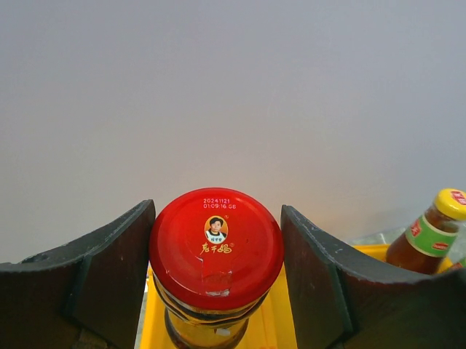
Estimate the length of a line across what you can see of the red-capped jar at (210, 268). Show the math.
Physical size ~ 5.4 cm
Opposite edges: (152, 268), (280, 268)
Apparent size = 280 - 152 = 128 px
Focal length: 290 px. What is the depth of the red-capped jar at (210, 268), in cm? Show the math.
Distance from the camera = focal length * physical size / apparent size = 290 * 5.4 / 128 = 12.2 cm
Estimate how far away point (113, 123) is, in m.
0.237
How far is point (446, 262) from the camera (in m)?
0.347
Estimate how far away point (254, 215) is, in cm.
13.4
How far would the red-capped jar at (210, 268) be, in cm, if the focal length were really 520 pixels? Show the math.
Distance from the camera = focal length * physical size / apparent size = 520 * 5.4 / 128 = 21.9 cm
